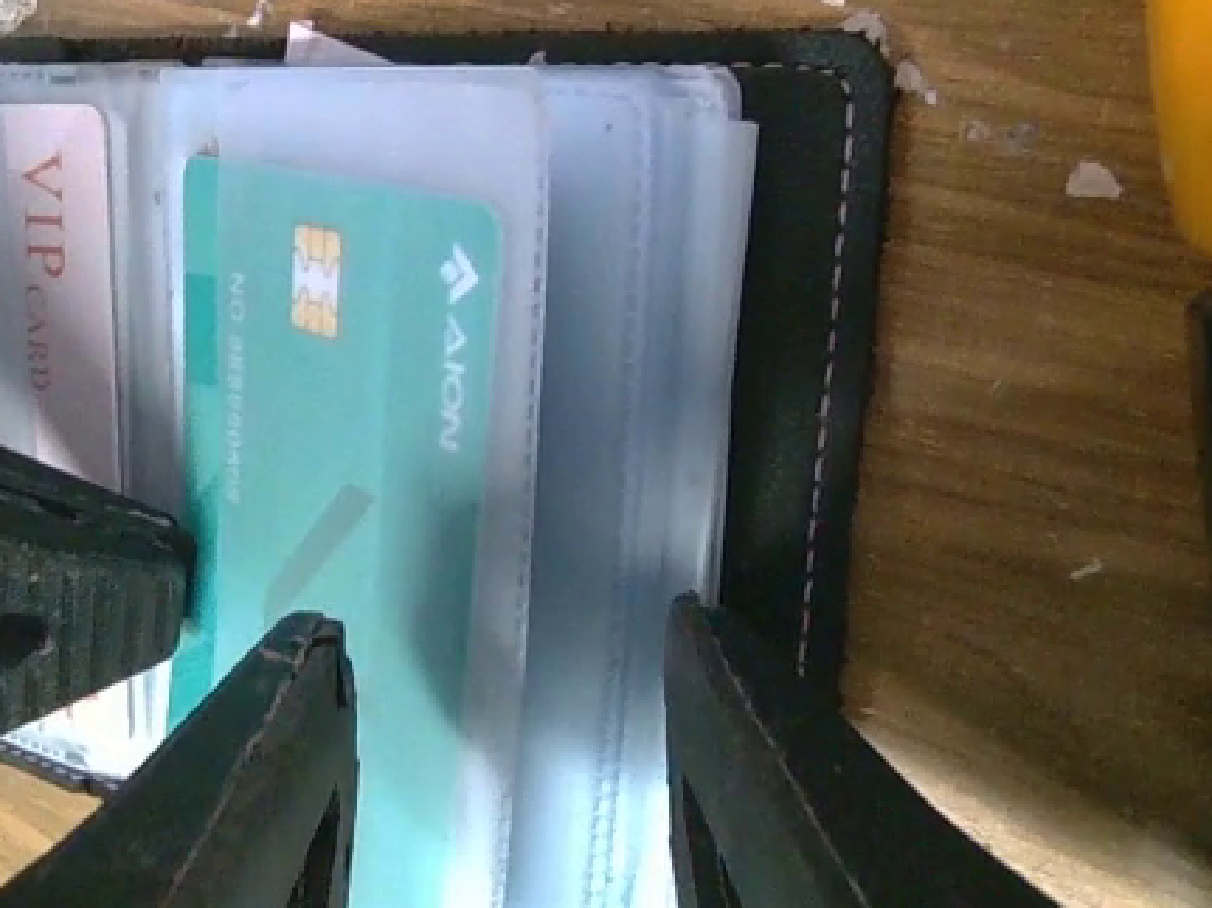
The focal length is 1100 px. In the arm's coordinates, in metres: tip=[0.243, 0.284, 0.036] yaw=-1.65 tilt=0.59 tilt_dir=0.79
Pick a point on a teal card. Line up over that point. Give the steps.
Teal card: at (336, 290)
Where the gripper would land: (557, 633)
Offset right in the image ≈ -0.023 m
Offset up in the image ≈ 0.031 m
Image right, in the arm's axes = (cos(yaw), sin(yaw)) = (cos(-1.65), sin(-1.65)) = (-0.079, -0.997)
Image up, in the arm's axes = (-sin(yaw), cos(yaw)) = (0.997, -0.079)
Move = offset right · image right + offset up · image up = -0.023 · (-0.079, -0.997) + 0.031 · (0.997, -0.079) = (0.033, 0.020) m
Goal = tip + move = (0.243, 0.284) + (0.033, 0.020) = (0.276, 0.304) m
Length of the move = √(0.033² + 0.020²) = 0.039 m
Lined up to begin with (within 0.02 m)? 0.039 ≥ 0.02, so no
